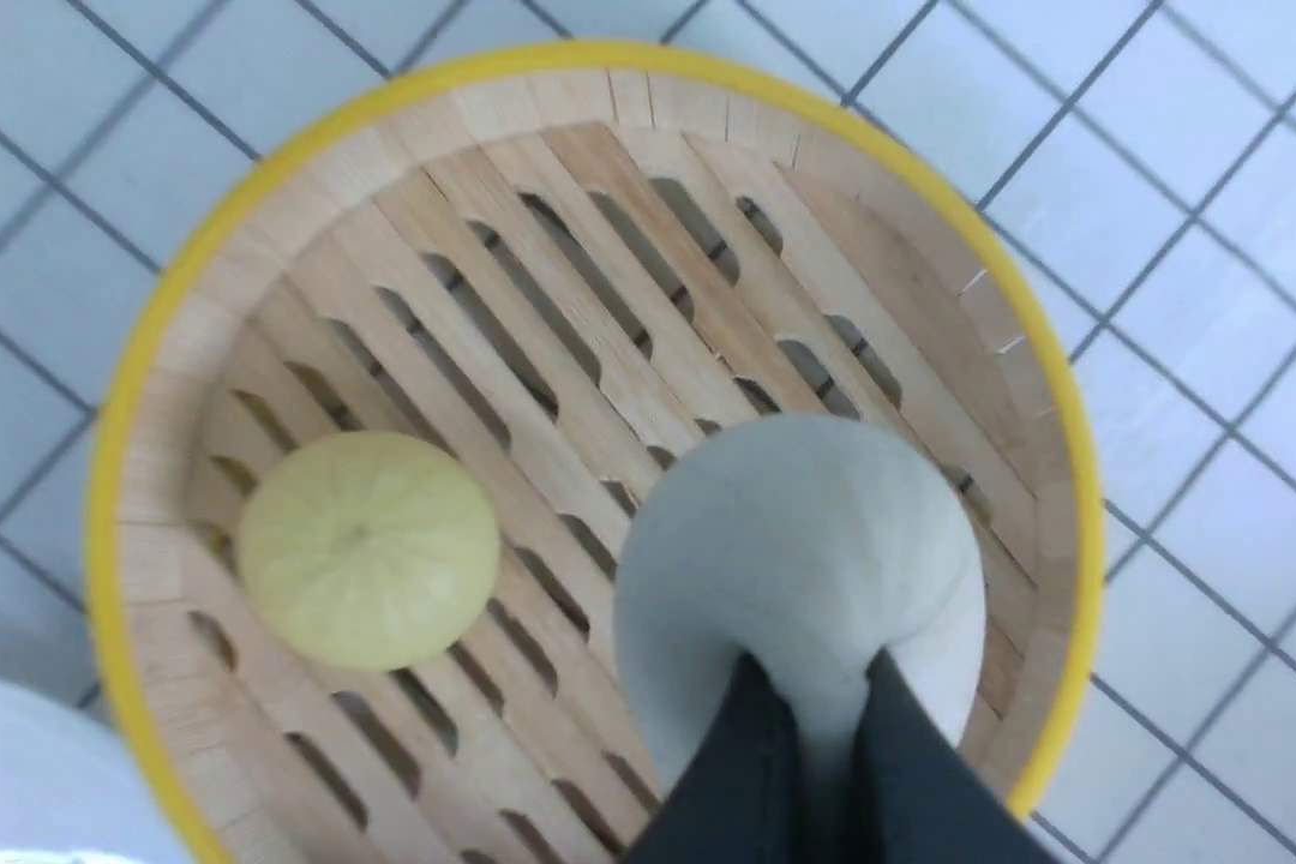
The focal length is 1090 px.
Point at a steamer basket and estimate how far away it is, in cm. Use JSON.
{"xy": [592, 250], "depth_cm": 28.0}
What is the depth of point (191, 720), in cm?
25.0
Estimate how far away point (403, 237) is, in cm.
27.5
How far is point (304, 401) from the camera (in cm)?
27.1
